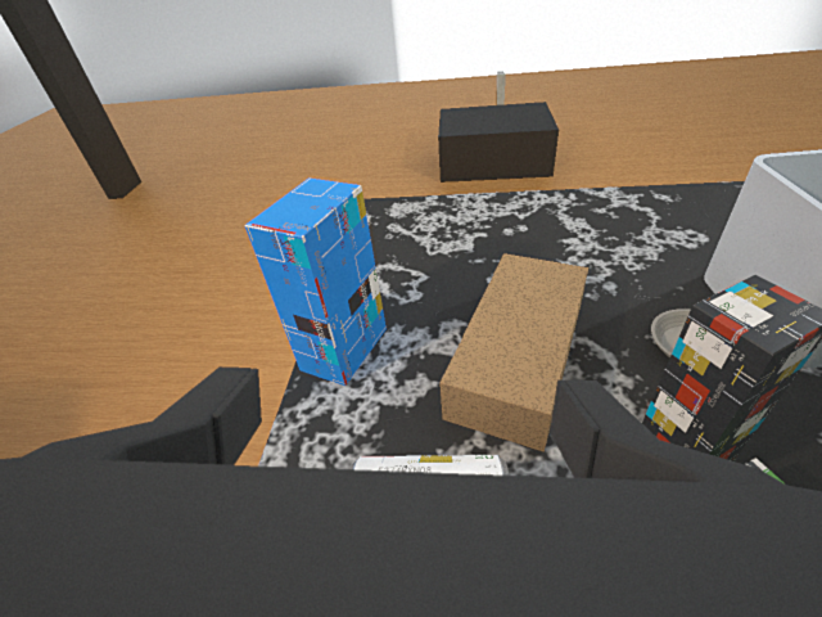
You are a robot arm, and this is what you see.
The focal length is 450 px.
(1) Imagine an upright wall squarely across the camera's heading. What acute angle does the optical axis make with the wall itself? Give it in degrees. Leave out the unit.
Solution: 49
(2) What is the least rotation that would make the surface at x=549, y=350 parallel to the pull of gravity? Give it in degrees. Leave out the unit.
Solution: 90
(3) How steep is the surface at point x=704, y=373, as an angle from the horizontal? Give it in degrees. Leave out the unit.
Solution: 90
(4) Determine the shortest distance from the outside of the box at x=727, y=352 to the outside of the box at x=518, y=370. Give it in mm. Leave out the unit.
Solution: 65
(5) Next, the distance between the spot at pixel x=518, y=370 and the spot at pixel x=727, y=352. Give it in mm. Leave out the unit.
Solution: 156
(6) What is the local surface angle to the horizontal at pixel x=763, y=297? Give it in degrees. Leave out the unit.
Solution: 0
